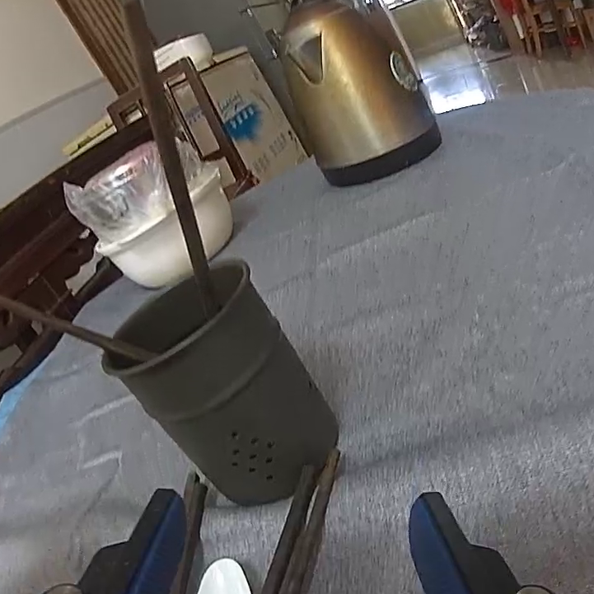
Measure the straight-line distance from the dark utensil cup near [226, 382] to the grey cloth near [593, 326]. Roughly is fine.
19 cm.
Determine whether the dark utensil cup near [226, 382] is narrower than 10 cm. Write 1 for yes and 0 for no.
1
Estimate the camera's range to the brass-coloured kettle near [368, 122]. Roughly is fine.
50 cm.
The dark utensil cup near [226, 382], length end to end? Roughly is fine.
12 cm.
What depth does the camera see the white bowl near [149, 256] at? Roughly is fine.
56 cm.
